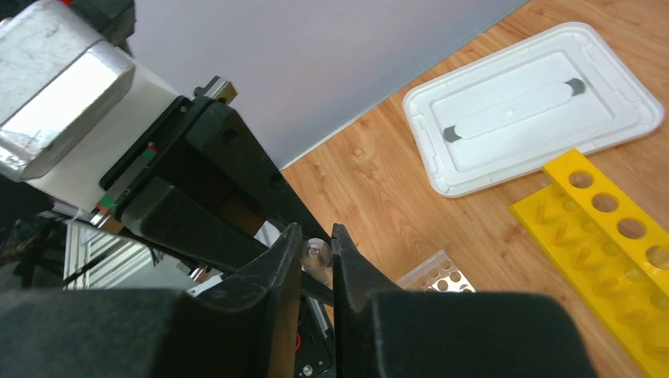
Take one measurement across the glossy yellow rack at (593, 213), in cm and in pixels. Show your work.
Physical size: about 11.0 cm
Edges: (579, 294), (659, 226)
Apparent size = sqrt((659 - 579)^2 + (294 - 226)^2) = 105 px
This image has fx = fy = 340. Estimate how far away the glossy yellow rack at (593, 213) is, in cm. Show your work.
Distance = focal length * physical size / apparent size = 340 * 11.0 / 105 = 35.6 cm
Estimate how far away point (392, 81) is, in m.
0.670
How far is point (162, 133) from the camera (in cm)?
13.9
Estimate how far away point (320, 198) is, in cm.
60.1
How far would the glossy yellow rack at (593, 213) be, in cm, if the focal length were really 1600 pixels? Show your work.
Distance = focal length * physical size / apparent size = 1600 * 11.0 / 105 = 167.6 cm
